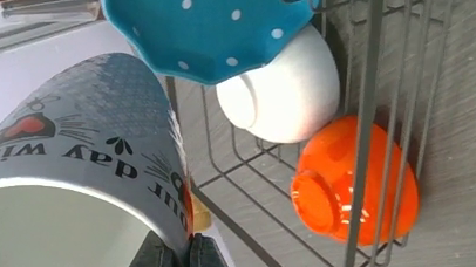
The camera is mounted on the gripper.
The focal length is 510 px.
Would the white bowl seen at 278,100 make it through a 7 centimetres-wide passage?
No.
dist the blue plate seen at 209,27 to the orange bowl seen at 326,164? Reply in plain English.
It comes to 13.6 centimetres.
